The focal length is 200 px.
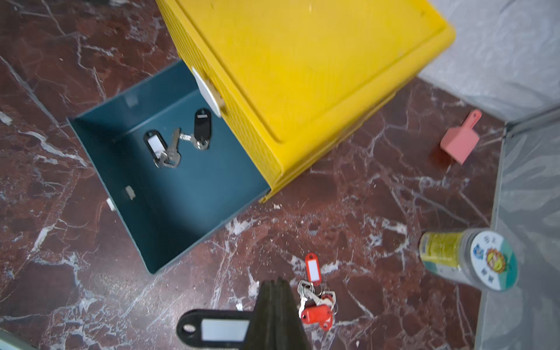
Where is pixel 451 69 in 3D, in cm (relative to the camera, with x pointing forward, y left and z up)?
(45.2, -41.1, 23.0)

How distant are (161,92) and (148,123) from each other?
0.050 meters

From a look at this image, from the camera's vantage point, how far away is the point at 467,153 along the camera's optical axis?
0.394 meters

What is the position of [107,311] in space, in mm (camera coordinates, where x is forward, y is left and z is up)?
(290, 246, -186)

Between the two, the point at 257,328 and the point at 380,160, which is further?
the point at 380,160

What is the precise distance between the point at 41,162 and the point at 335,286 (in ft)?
1.727

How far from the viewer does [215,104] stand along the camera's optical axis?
0.563 feet

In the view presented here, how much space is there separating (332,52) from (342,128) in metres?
0.062

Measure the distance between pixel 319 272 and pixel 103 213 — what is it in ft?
1.201

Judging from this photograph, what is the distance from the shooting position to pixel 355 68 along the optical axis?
0.162 meters

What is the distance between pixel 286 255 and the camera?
337 mm

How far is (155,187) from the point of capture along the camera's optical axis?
267 millimetres

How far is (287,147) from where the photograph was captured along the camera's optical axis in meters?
0.136

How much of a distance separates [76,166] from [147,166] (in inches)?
6.52

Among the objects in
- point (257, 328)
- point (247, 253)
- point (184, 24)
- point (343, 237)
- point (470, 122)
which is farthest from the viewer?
point (470, 122)

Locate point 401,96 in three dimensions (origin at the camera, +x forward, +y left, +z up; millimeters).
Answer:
(437, -285, 166)

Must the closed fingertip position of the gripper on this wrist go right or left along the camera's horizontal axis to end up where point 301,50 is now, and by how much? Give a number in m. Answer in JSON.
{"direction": "right", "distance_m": 0.022}

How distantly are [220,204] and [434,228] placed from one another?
404 mm

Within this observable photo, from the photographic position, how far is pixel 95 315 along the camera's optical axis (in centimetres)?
28.8

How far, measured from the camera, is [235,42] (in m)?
0.154

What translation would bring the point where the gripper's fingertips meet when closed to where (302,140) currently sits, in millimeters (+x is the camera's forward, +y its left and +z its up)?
(44, -20, 74)

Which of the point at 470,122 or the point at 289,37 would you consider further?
the point at 470,122

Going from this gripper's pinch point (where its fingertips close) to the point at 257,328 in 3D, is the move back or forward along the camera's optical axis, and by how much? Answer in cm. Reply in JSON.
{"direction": "back", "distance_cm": 3.1}

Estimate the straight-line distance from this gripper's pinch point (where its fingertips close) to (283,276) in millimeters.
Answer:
258

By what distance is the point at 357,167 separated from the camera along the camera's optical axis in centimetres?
38.8

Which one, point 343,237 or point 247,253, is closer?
point 247,253

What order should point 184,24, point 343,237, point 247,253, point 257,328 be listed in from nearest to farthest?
1. point 257,328
2. point 184,24
3. point 247,253
4. point 343,237
